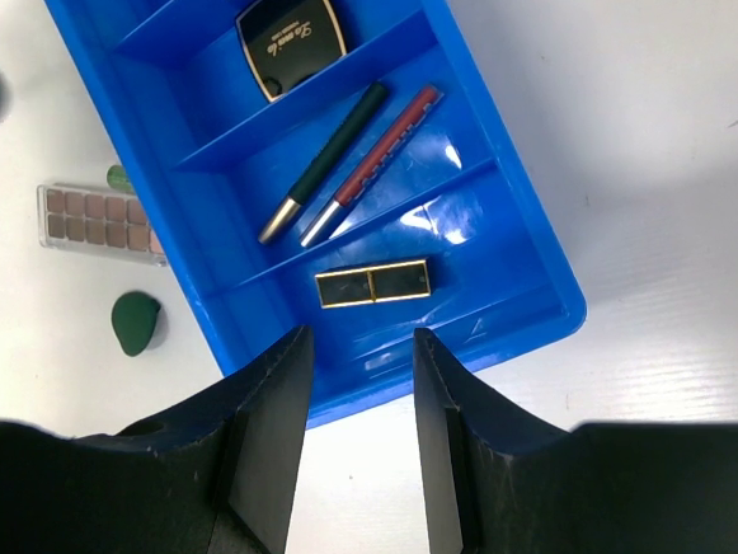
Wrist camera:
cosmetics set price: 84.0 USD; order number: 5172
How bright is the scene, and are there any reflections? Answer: Brightly lit, with some shiny reflections
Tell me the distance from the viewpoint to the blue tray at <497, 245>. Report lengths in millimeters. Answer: 305 mm
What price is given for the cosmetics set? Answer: 84.0 USD
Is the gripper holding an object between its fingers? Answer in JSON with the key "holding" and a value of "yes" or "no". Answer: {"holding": "no"}
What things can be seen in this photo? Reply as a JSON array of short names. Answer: ["divided tray", "compact case", "dark green tube with a metallic end", "reddish tube with a silver end", "black and gold rectangular case", "makeup palette", "green teardrop-shaped object", "small green object partly hidden by the tray", "gripper fingers"]
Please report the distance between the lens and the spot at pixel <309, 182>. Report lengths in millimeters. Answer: 324 mm
